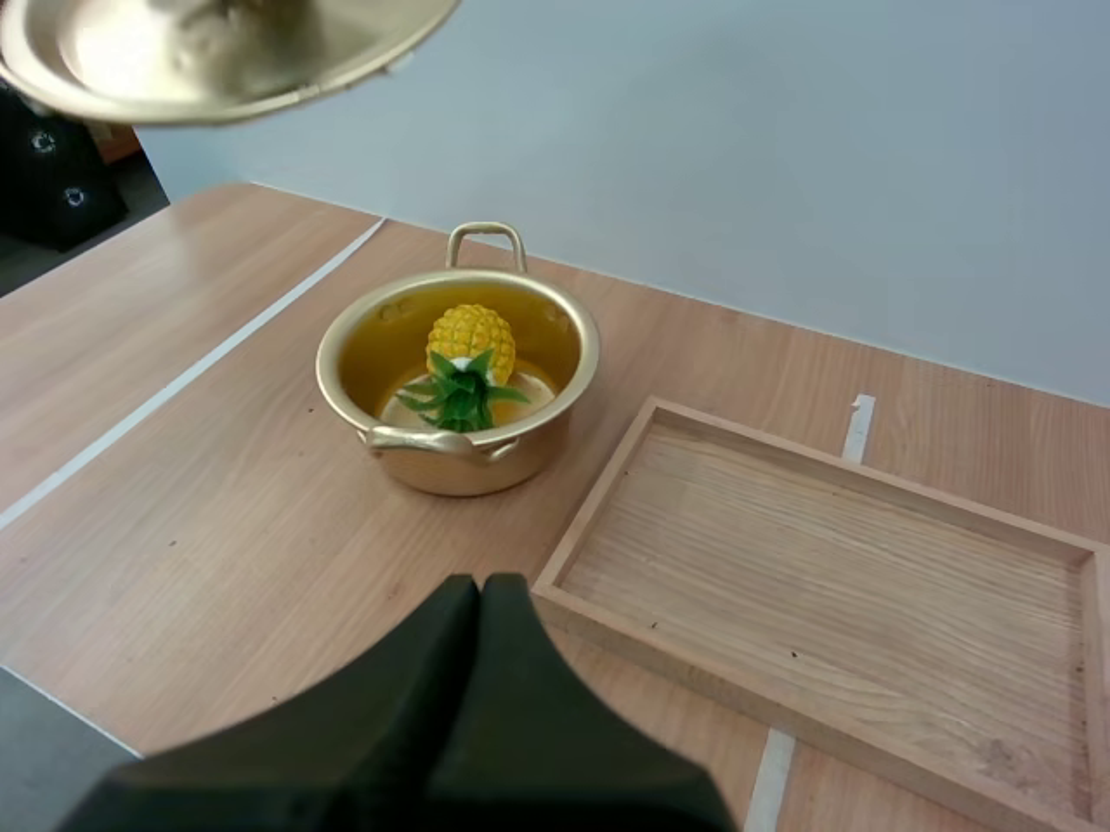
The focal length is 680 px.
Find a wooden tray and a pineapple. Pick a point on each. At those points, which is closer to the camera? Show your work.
Wooden tray: at (833, 607), depth ≈ 34.4 cm
Pineapple: at (469, 342), depth ≈ 42.5 cm
Comparison: 34.4 < 42.5
Answer: wooden tray
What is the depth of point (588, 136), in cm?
49.5
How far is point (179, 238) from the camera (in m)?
0.62
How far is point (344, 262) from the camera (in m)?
0.59
